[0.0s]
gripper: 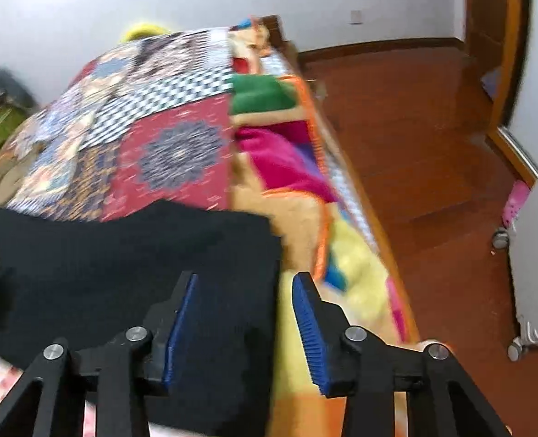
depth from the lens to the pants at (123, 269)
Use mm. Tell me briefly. It's roughly 209 millimetres from the lens.
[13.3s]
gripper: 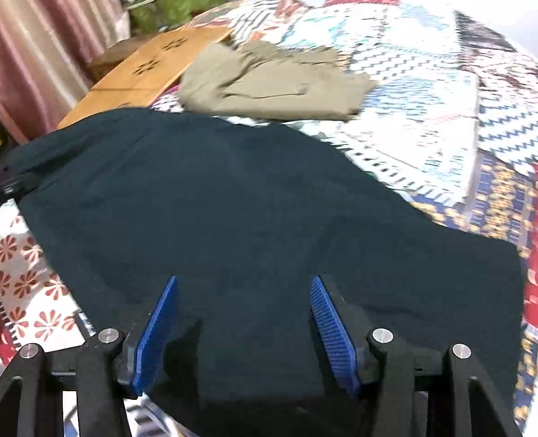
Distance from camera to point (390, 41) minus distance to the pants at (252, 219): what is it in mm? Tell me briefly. 243 millimetres.
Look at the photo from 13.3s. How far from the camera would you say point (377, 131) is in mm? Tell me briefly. Its depth is about 298 millimetres.
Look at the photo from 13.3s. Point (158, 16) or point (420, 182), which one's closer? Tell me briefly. That's point (420, 182).
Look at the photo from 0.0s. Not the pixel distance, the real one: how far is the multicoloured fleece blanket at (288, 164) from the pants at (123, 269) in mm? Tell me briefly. I'd say 225 millimetres.
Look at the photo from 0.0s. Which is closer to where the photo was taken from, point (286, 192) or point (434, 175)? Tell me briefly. Point (286, 192).
